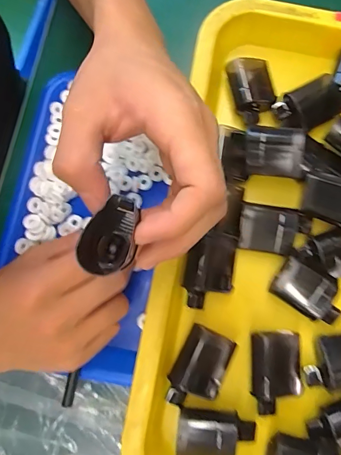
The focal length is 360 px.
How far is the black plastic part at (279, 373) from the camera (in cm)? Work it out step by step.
Edge pixels: (273, 331), (273, 414)
True span ≈ 6.0 cm
Apparent span = 414 - 331 = 83 px
Depth = focal length * true span / apparent span = 360 * 6.0 / 83 = 26.0 cm
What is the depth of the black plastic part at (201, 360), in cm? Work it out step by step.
Edge pixels: (216, 332), (180, 406)
True span ≈ 5.9 cm
Apparent span = sqrt((216 - 180)^2 + (406 - 332)^2) = 82 px
Depth = focal length * true span / apparent span = 360 * 5.9 / 82 = 25.9 cm
